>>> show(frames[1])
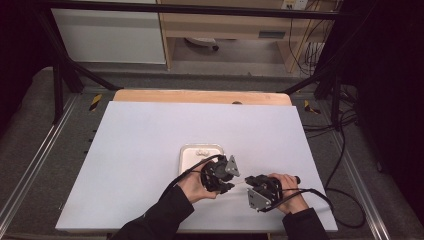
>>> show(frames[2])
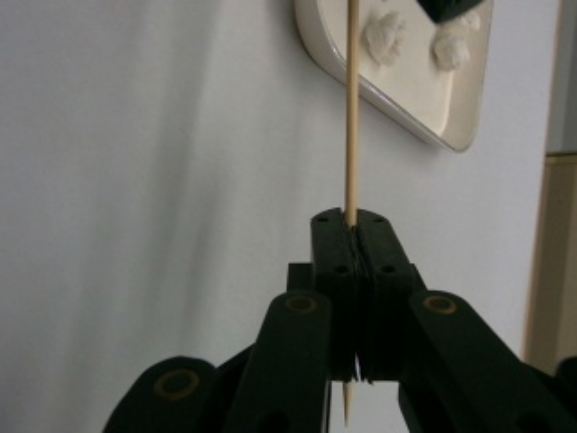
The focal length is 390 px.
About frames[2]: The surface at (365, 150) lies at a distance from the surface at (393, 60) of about 4.4 centimeters.
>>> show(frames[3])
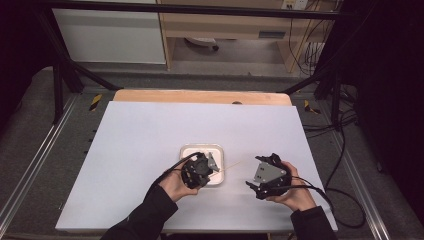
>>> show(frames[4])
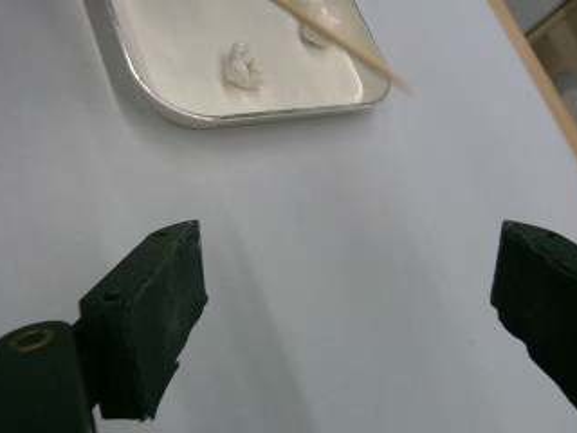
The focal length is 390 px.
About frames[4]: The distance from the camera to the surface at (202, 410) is 14.3 centimeters.
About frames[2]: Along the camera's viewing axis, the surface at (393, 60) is 18.0 centimeters out.
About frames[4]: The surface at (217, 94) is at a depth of 19.6 centimeters.
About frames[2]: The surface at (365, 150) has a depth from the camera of 18.9 centimeters.
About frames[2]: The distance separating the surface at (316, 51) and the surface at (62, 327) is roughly 12.5 centimeters.
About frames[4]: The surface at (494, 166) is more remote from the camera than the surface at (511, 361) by 6.5 centimeters.
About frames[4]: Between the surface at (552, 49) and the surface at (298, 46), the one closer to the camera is the surface at (298, 46).
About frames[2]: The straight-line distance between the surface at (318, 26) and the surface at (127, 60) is 6.8 centimeters.
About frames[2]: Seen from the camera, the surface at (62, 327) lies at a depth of 10.3 centimeters.
